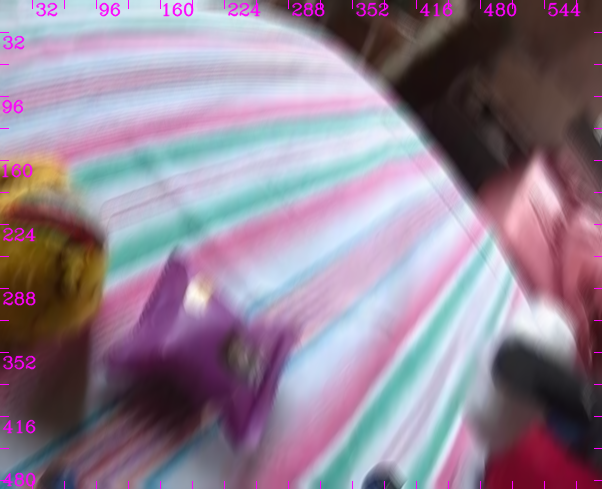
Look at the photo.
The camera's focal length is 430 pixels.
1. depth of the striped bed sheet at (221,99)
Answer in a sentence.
That's 296 millimeters.
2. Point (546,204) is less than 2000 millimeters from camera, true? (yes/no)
Yes.
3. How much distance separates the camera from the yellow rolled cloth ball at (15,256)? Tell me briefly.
Around 106 millimeters.
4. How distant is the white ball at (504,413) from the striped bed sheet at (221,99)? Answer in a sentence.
They're about 261 millimeters apart.
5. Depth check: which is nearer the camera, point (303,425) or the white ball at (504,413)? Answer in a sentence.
The white ball at (504,413) is nearer.
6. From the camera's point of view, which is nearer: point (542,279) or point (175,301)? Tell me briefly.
Point (175,301), by the look of it.
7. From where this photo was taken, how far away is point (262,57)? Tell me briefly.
383 millimeters from the camera.
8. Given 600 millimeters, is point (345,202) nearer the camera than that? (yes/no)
Yes.
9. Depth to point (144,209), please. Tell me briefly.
Close to 200 millimeters.
